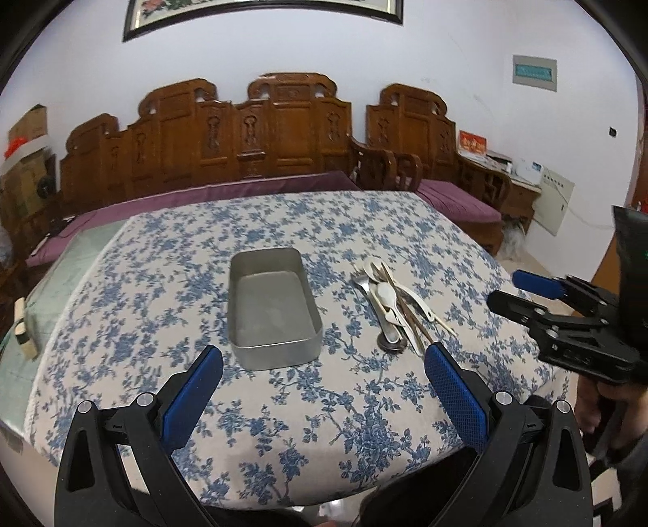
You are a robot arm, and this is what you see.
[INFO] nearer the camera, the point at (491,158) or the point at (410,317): point at (410,317)
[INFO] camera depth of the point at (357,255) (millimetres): 530
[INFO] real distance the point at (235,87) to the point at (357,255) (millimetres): 1318
